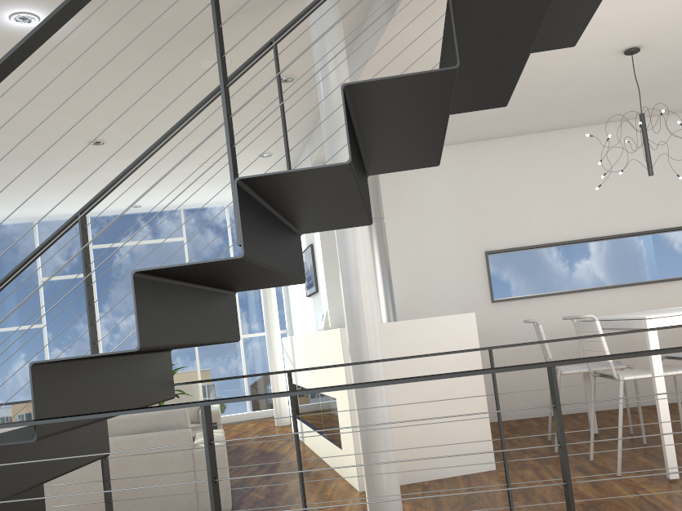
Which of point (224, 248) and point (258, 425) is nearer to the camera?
point (258, 425)

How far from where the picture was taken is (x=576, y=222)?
5655 millimetres

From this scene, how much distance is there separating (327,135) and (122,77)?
1603 mm

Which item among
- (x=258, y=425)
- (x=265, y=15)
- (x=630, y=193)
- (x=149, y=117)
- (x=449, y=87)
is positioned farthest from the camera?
(x=258, y=425)

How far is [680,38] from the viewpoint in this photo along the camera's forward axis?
4.04 m

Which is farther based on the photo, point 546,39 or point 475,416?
point 475,416

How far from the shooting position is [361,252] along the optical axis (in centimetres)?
310

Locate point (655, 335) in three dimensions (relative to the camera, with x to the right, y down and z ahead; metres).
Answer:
(1.40, 0.36, 3.21)

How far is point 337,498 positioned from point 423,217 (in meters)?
2.74

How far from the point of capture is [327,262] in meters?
5.80

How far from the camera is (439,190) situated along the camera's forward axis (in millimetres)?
5776

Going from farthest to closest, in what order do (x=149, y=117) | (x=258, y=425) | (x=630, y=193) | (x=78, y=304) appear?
(x=78, y=304), (x=258, y=425), (x=630, y=193), (x=149, y=117)

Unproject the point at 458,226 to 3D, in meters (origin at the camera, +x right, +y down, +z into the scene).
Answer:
(0.93, -0.23, 5.73)

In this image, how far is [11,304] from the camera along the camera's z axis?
25.0 ft

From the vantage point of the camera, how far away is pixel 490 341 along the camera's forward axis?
18.4 ft

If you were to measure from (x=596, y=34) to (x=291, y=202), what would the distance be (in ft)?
8.70

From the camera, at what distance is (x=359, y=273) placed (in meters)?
3.08

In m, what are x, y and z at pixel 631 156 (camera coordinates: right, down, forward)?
(2.25, -0.77, 5.66)

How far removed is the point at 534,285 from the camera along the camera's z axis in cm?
572

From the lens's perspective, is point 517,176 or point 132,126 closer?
point 132,126

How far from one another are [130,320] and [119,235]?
94 cm

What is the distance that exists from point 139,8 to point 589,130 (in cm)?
371

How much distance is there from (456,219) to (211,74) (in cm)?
236
